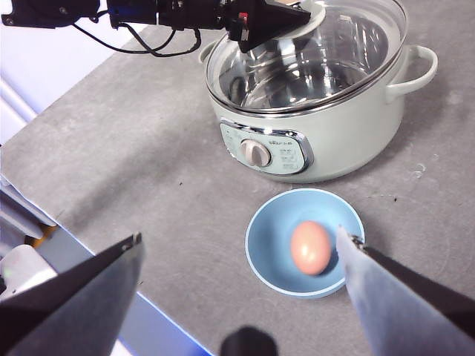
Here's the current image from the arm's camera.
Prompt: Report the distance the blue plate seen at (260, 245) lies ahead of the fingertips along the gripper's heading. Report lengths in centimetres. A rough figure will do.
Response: 20 centimetres.

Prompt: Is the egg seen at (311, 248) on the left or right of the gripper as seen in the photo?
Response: Right.

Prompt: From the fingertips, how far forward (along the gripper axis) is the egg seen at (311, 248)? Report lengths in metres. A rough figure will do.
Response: 0.18 metres.

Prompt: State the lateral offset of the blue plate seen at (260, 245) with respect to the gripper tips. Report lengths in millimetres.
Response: Right: 20 millimetres.

